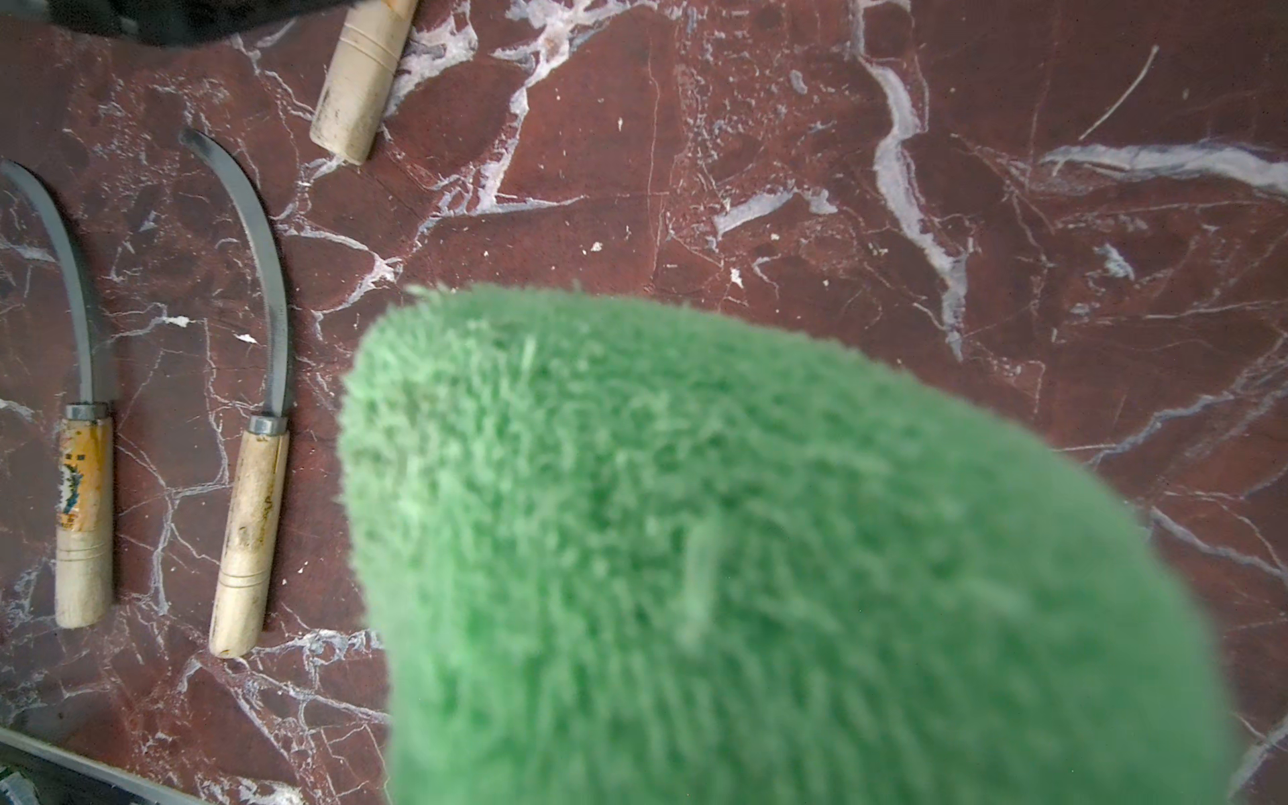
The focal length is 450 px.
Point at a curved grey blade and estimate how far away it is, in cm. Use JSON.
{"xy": [203, 146], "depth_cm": 25.7}
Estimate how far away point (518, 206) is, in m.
0.219
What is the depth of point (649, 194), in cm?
20.5
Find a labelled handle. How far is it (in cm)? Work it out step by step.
Position in the image: (261, 462)
Edge pixels: (231, 656), (266, 434)
Size in pixels = √((266 - 231)² + (656 - 434)²) = 225 px
Actual size ≈ 12.6 cm
Distance from the camera = focal length × actual size / size in pixels = 450 × 12.6 / 225 = 25.2 cm
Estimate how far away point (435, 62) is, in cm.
22.2
